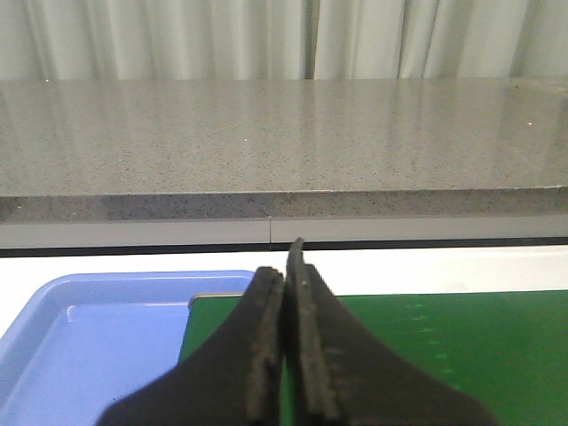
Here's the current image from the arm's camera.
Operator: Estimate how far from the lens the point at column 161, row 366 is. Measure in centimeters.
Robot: Around 43.2 cm
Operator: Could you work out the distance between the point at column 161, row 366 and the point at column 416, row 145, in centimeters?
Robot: Around 49.1 cm
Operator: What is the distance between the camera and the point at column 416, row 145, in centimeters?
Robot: Around 69.6 cm
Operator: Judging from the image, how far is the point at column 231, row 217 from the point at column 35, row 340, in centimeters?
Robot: Around 25.6 cm
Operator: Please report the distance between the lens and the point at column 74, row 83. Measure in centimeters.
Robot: Around 108.0 cm
